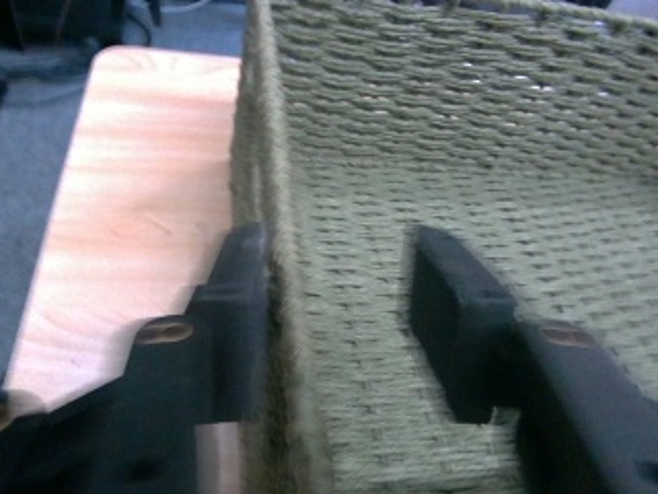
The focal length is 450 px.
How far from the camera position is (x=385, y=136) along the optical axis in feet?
0.938

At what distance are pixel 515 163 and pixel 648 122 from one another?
0.095m

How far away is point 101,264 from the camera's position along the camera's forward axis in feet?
0.726

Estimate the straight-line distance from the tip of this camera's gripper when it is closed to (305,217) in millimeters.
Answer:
144

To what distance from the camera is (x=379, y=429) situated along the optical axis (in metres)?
0.194

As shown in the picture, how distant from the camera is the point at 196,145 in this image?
0.964ft

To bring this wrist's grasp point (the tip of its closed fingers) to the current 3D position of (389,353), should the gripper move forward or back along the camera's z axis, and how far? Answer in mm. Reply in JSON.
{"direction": "forward", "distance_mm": 104}

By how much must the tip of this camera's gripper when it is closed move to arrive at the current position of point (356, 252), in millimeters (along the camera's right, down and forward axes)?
(14, -5, 134)

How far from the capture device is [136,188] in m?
0.258

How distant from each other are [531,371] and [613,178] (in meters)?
0.342

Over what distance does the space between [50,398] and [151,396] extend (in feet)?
0.516

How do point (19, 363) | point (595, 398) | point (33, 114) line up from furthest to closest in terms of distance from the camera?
point (33, 114)
point (19, 363)
point (595, 398)

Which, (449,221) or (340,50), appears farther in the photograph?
(449,221)

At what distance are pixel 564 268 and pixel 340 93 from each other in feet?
0.564

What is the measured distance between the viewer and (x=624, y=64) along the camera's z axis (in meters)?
0.284

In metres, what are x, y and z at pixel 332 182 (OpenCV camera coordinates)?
(0.001, -0.040, 0.275)

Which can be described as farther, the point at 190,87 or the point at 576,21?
the point at 190,87

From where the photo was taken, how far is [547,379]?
6.4cm

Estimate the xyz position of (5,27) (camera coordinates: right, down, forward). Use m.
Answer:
(-0.833, -0.564, 1.080)

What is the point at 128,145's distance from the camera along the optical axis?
27.9 cm

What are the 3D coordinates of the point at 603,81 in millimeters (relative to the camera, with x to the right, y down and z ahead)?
(170, -103, 289)

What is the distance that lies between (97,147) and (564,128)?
306mm

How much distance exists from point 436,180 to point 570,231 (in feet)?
0.308

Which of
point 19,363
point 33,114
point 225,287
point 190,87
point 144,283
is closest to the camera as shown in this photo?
point 225,287

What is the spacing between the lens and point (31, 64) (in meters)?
1.118

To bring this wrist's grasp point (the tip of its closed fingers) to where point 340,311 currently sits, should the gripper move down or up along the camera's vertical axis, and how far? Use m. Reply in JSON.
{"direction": "down", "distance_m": 0.025}

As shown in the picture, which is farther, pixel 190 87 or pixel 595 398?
pixel 190 87
